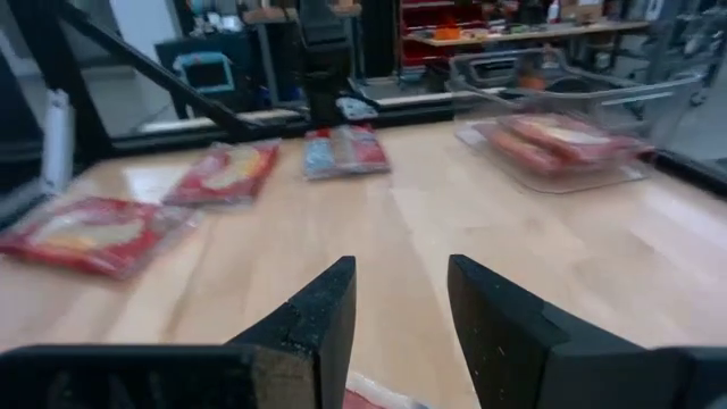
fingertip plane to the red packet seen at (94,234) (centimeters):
22
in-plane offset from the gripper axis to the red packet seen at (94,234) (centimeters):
27 left / 9 down
